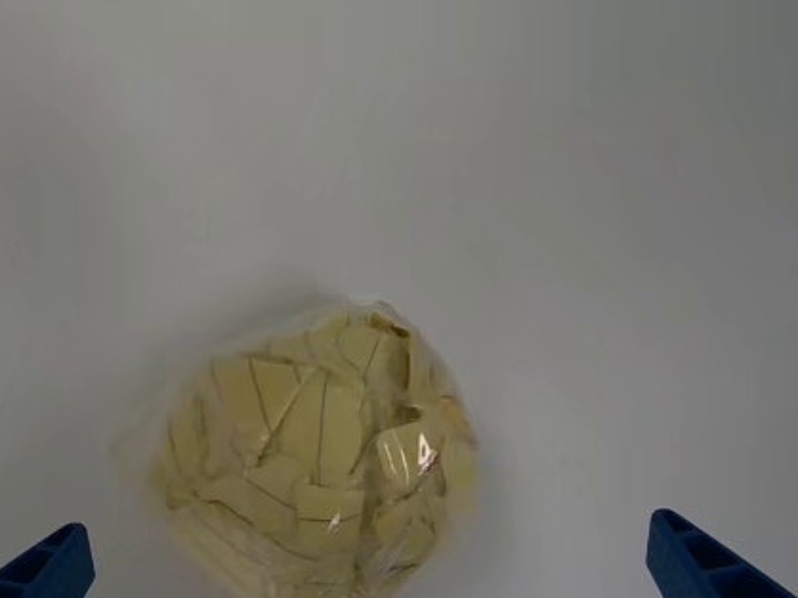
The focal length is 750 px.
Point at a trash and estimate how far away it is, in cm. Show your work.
Pixel: (315, 467)
Opposite edges: (212, 566), (429, 348)
Size in pixels = √((429 - 212)² + (566 - 348)²) = 308 px
Real size ≈ 5.8 cm
Distance = focal length · real size / size in pixels = 750 · 5.8 / 308 = 14.1 cm
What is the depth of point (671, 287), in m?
0.21
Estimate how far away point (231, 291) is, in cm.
19.3
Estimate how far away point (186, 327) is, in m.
0.19
